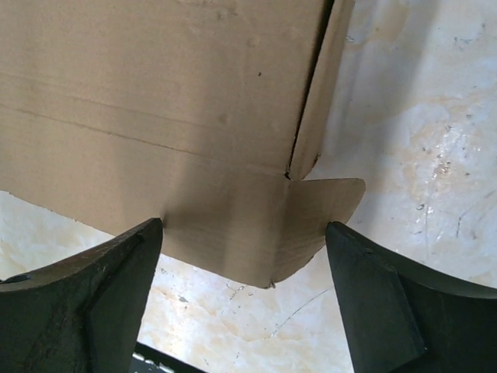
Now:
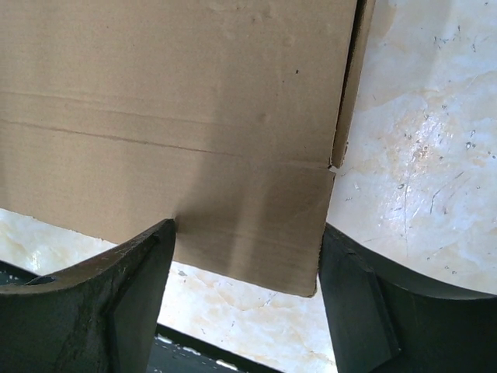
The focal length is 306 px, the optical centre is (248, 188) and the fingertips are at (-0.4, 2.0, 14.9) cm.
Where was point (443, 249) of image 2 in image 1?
[474, 278]
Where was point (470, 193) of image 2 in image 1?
out of view
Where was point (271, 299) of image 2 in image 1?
[278, 330]
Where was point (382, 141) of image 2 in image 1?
[397, 157]
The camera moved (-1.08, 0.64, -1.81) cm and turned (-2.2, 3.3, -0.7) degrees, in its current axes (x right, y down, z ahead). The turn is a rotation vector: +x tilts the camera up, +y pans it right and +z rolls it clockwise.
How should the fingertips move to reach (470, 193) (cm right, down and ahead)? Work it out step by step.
Same point in image 1: out of view, so can't triangulate
Estimated depth ≈ 18.2 cm
Right of the camera ≈ 13.5 cm
Down from the camera ≈ 0.3 cm
Offset = (right, down, depth) - fingertips = (13.5, 0.3, 18.2) - (-0.4, 2.0, 14.9) = (13.9, -1.7, 3.3) cm
If I closed now, would that point be between the fingertips? no
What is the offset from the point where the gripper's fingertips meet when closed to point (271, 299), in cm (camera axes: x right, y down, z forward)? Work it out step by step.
Same point in image 1: (278, 330)
Lens distortion: small
Without the rotation = (278, 330) rotated by (2.2, -3.3, 0.7) degrees = (258, 316)
Parallax in y = 316 - 299 = 17 px
Pixels from centre = 316 - 188 = 128 px
Depth = (focal length · move down - pixels from centre · move ahead) / parallax = (306 · 0.64 - 128 · (-1.81)) / 17 = (195.84 - (-231.68)) / 17 = 427.52 / 17 = 25.1 cm
Right of the camera = (x - centre x) · depth / focal length = (271 - 248) · 25.1 / 306 = 1.9 cm
Down from the camera = (y - centre y) · depth / focal length = (299 - 188) · 25.1 / 306 = 9.1 cm
Offset = (right, down, depth) - fingertips = (1.9, 9.1, 25.1) - (-0.4, 2.0, 14.9) = (2.3, 7.1, 10.2) cm
If I closed now, would that point be between the fingertips? no
